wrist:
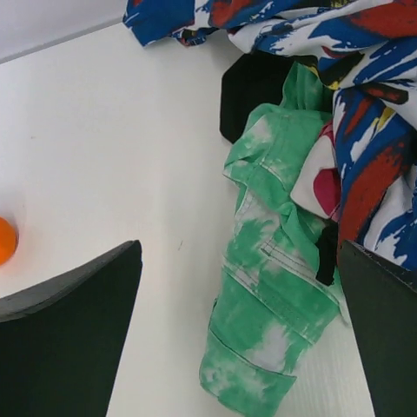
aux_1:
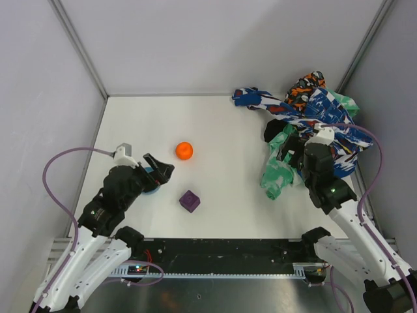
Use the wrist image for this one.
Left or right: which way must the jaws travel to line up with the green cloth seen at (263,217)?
right
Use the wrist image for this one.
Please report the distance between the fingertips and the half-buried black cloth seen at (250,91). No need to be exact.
~27 cm
